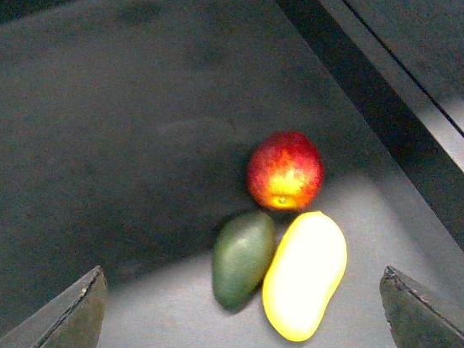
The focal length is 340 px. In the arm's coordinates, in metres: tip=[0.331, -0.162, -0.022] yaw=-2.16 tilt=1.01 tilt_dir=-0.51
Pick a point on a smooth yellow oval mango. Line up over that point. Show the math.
Smooth yellow oval mango: at (307, 267)
Going straight down, the gripper lands at: (246, 341)
Gap right in the image ~ 0.058 m
Gap up in the image ~ 0.059 m
Image right, in the arm's axes = (cos(yaw), sin(yaw)) = (cos(-2.16), sin(-2.16)) = (-0.556, -0.831)
Image up, in the arm's axes = (-sin(yaw), cos(yaw)) = (0.831, -0.556)
Move = gap right * image right + gap up * image up = 0.058 * (-0.556, -0.831) + 0.059 * (0.831, -0.556) = (0.017, -0.081) m
Goal = tip + move = (0.331, -0.162) + (0.017, -0.081) = (0.348, -0.243) m
Distance to move = sqrt(0.017**2 + (-0.081)**2) = 0.083 m
Lined up already (within 0.02 m)? 0.083 >= 0.02, so no
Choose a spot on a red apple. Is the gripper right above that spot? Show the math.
Red apple: at (285, 171)
Going straight down, the gripper lands at: (246, 341)
Gap right in the image ~ 0.044 m
Gap up in the image ~ 0.145 m
Image right, in the arm's axes = (cos(yaw), sin(yaw)) = (cos(-2.16), sin(-2.16)) = (-0.556, -0.831)
Image up, in the arm's axes = (-sin(yaw), cos(yaw)) = (0.831, -0.556)
Move = gap right * image right + gap up * image up = 0.044 * (-0.556, -0.831) + 0.145 * (0.831, -0.556) = (0.096, -0.117) m
Goal = tip + move = (0.331, -0.162) + (0.096, -0.117) = (0.427, -0.279) m
Distance to move = sqrt(0.096**2 + (-0.117)**2) = 0.151 m
Lined up (within 0.02 m)? 0.151 >= 0.02, so no
